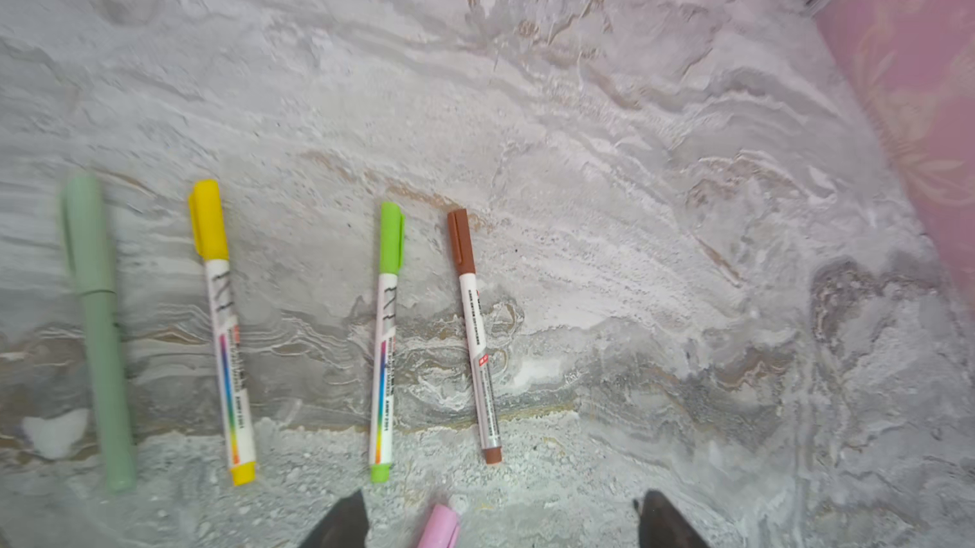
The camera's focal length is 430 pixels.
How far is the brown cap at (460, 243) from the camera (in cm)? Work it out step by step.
True size ≈ 3.9 cm
Opposite edges: (456, 210), (465, 274)
Apparent size = √((465 - 456)² + (274 - 210)²) = 65 px
Distance = focal length · true size / apparent size = 430 · 3.9 / 65 = 25.8 cm
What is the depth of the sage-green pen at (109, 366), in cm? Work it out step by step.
True size ≈ 13.8 cm
Opposite edges: (75, 174), (131, 488)
Apparent size = √((131 - 75)² + (488 - 174)²) = 319 px
Distance = focal length · true size / apparent size = 430 · 13.8 / 319 = 18.6 cm
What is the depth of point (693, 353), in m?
0.31
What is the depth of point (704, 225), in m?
0.36
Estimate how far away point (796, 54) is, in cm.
50.4
